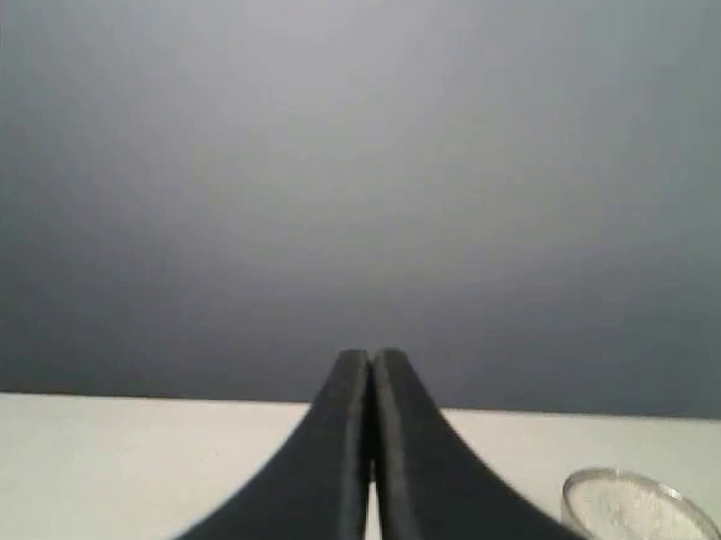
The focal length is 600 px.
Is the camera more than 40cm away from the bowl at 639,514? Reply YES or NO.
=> YES.
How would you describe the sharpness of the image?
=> The image is rather soft and lacks fine detail.
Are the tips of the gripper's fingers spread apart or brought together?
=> Brought together
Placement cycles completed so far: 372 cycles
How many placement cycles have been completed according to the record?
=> 372 cycles
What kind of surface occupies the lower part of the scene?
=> A plain, pale, flat surface
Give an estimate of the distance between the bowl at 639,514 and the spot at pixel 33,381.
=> Roughly 88.0cm.
